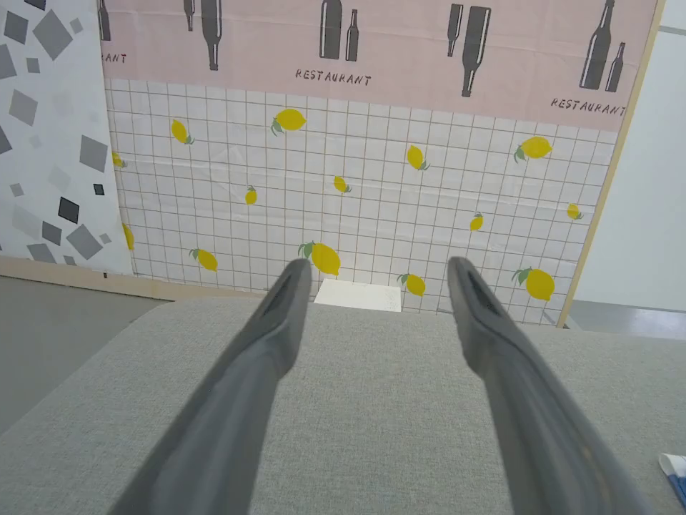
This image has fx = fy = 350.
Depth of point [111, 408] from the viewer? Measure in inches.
approximately 12.2 inches
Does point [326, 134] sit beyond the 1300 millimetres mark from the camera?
no
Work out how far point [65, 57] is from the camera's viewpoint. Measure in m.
approximately 0.849 metres
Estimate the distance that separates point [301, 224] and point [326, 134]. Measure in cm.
approximately 24.6 centimetres
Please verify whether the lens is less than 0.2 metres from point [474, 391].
no
